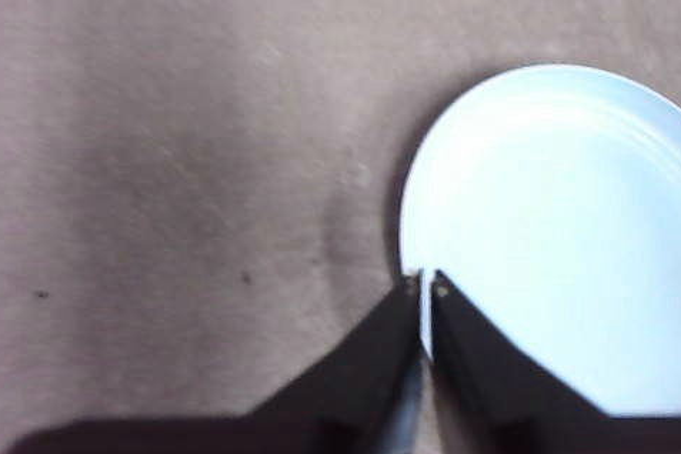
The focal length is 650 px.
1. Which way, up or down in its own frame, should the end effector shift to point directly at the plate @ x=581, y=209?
down
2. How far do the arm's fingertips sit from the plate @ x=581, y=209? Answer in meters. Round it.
approx. 0.22 m
